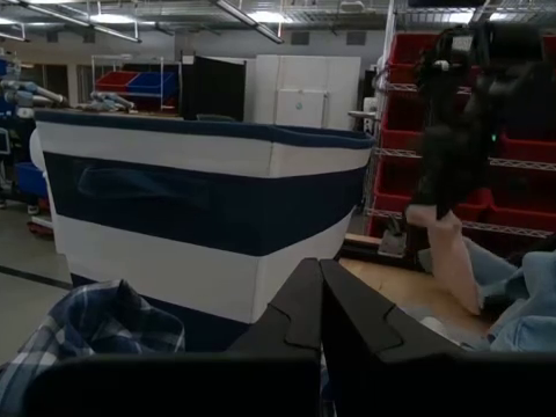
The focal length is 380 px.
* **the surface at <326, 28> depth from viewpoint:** 454.4 centimeters.
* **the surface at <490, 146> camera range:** 48.3 centimeters.
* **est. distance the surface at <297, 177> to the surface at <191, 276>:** 12.4 centimeters.
